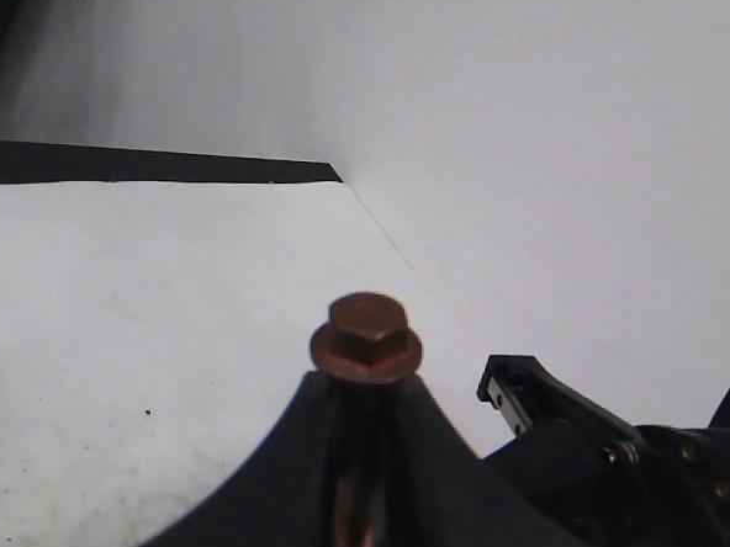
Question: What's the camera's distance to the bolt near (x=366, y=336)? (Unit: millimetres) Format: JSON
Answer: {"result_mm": 101}

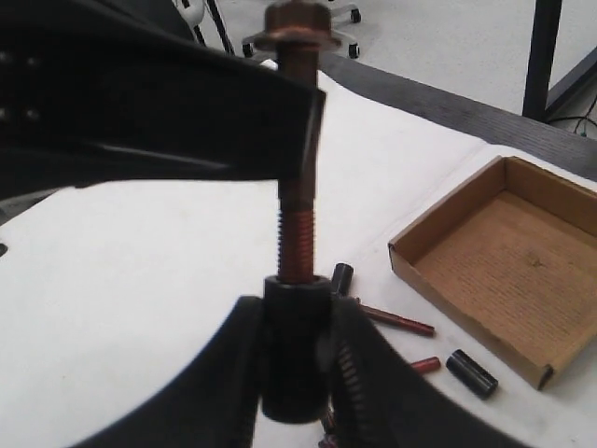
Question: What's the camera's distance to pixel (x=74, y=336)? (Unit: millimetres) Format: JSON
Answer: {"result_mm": 452}

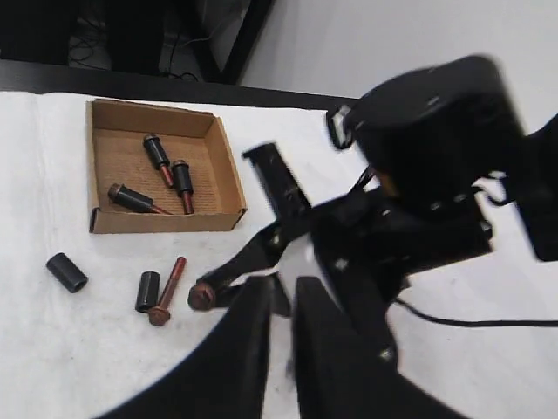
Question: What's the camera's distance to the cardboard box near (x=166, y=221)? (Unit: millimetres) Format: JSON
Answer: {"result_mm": 429}

